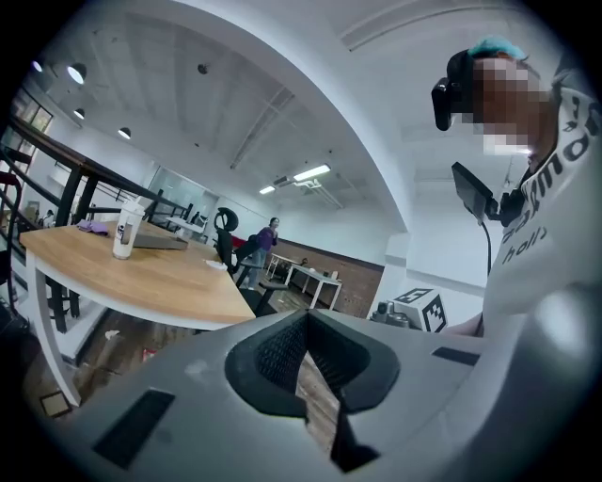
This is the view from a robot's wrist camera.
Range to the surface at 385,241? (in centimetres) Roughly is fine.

292 cm

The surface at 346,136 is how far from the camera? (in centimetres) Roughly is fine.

110 cm

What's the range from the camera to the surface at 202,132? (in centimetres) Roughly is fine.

342 cm

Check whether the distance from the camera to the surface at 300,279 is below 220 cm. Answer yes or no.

no

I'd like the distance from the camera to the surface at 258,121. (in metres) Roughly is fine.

2.60 m

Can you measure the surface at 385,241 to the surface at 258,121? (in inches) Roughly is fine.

155 in

